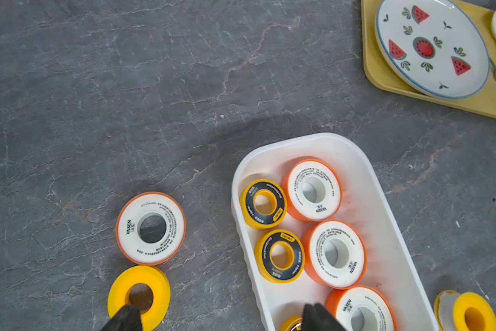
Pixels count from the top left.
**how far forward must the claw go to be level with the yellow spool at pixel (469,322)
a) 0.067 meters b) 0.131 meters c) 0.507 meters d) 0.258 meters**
b)

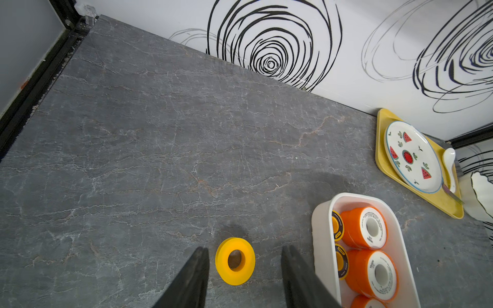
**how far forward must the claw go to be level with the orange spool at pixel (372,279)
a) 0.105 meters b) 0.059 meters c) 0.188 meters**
a)

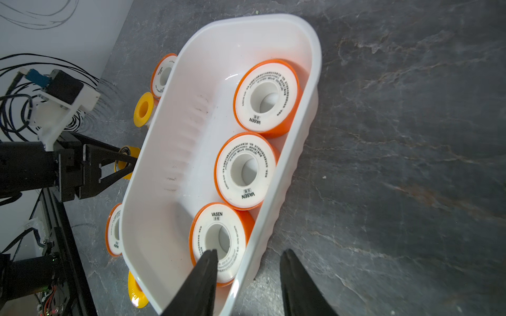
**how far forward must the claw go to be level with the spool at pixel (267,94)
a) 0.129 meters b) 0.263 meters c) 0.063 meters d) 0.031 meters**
a)

